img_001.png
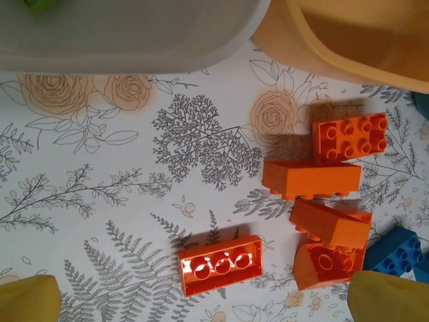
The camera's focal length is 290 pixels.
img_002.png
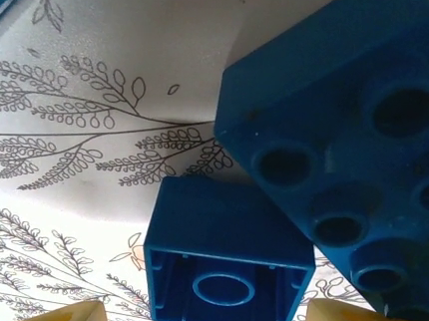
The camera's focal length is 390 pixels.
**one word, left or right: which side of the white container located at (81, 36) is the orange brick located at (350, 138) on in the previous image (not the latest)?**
Right

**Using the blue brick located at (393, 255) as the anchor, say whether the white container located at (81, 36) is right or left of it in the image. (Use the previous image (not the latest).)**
Left

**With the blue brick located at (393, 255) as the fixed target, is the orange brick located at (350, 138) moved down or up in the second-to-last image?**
Down

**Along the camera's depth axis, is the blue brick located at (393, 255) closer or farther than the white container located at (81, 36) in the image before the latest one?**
Farther

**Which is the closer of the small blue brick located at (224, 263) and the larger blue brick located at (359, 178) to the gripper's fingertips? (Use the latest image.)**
The small blue brick

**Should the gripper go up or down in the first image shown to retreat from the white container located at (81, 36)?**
Down

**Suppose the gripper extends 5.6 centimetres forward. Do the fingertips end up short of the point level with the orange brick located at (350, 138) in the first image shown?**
Yes

